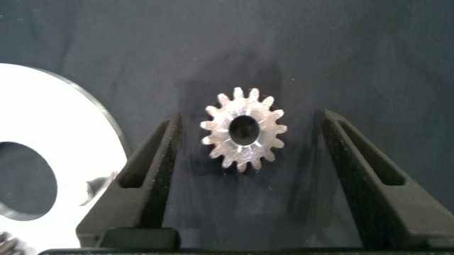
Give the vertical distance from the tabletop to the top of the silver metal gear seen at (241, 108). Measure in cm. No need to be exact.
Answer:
2
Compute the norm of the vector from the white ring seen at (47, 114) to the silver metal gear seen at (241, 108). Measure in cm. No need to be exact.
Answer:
11
